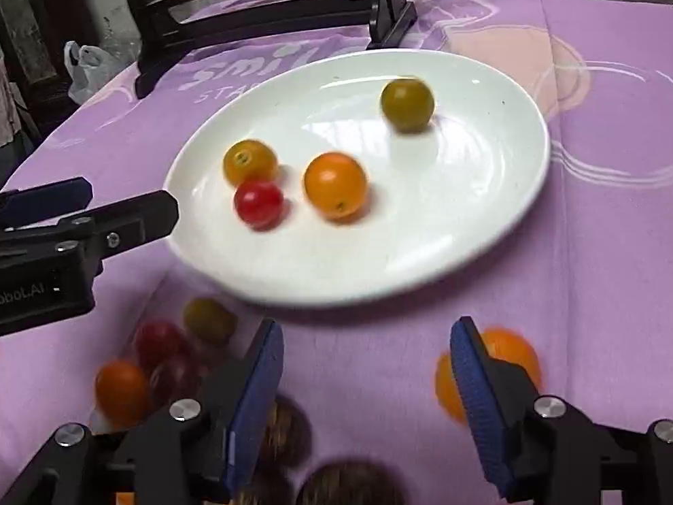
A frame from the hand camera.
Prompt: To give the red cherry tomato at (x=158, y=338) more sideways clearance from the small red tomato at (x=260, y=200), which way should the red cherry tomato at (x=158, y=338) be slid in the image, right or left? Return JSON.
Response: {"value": "left"}

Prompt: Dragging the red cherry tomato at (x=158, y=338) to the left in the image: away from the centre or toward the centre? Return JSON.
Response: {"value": "away from the centre"}

